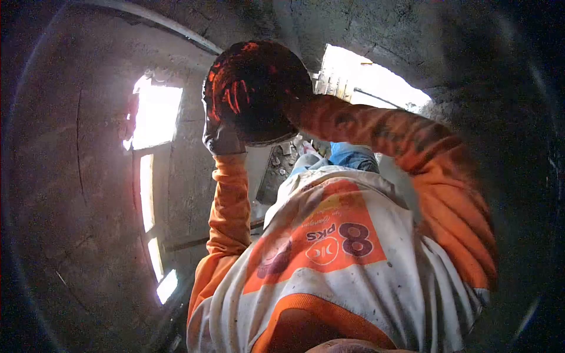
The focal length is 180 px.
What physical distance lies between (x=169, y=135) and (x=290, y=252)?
0.606 meters

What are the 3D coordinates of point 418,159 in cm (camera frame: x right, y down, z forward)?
(17.1, -2.9, 18.6)

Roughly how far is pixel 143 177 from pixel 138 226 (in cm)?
19.1

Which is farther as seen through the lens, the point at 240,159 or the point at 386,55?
the point at 386,55

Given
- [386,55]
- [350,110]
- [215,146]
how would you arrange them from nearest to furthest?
1. [350,110]
2. [215,146]
3. [386,55]

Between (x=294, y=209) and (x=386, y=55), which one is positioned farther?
(x=386, y=55)

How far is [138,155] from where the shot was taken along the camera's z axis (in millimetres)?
409

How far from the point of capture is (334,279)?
0.507 ft

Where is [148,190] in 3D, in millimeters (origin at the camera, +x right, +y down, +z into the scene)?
(-495, 34, 520)

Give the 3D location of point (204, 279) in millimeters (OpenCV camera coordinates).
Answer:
(-144, 175, 264)

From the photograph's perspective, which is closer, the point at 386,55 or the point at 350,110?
the point at 350,110

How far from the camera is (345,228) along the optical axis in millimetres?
209

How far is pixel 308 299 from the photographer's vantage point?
0.412 ft

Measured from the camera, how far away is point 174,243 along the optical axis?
78.4 cm

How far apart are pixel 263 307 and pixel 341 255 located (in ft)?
0.326

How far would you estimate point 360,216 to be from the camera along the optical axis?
22.4 centimetres

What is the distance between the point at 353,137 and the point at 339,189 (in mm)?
114

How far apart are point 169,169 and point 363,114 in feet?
2.265

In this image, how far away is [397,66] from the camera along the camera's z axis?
2.079 feet

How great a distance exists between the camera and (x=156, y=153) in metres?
0.499

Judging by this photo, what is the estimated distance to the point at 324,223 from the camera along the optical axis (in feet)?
0.789

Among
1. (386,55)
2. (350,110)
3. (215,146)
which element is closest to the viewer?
(350,110)

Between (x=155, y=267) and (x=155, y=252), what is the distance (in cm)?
9.4
